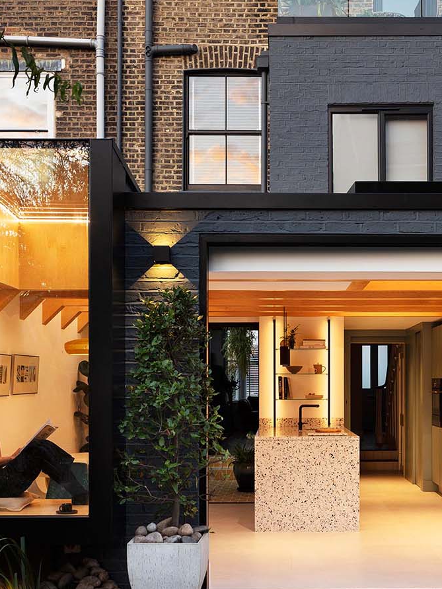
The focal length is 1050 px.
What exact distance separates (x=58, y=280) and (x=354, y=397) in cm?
1081

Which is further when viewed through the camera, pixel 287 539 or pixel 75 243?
pixel 287 539

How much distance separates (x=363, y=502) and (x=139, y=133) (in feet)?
17.6

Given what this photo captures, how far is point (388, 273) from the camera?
8161 millimetres

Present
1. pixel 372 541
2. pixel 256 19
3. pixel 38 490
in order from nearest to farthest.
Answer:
pixel 38 490 → pixel 372 541 → pixel 256 19

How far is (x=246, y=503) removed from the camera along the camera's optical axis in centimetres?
1355

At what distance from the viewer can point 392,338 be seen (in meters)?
17.0

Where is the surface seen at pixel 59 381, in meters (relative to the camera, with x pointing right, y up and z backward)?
(-1.12, -0.60, -7.56)

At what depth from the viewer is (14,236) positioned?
24.8ft

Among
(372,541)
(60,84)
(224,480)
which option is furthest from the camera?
(224,480)

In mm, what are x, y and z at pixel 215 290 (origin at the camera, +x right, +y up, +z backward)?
(-58, 43, -11081)

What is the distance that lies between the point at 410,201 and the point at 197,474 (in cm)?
255

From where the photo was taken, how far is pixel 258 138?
39.7 ft

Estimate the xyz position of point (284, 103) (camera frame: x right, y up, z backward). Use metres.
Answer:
(0.67, 2.02, -11.07)

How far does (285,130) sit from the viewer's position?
11065 millimetres

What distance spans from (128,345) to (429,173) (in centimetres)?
438

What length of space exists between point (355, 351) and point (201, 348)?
10030mm

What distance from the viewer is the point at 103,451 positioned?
7.46m

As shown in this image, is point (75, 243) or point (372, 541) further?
point (372, 541)

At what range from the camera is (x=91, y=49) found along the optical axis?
12.2m

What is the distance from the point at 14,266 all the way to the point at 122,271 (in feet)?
2.68

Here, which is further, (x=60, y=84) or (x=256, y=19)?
(x=256, y=19)

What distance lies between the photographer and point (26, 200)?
756 centimetres
